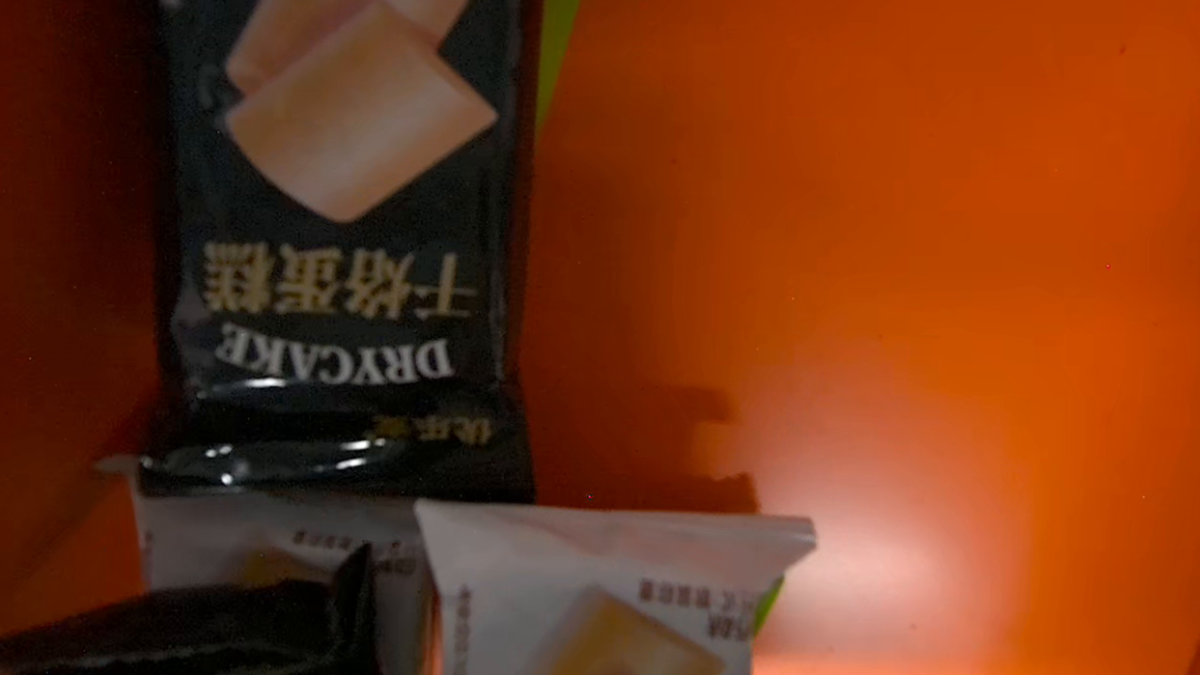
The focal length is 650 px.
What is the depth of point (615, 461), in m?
0.111
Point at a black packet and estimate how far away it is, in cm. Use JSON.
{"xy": [333, 330], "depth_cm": 7.7}
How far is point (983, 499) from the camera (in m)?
0.111
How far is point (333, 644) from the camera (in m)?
0.085
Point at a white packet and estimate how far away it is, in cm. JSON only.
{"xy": [597, 608], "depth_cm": 8.3}
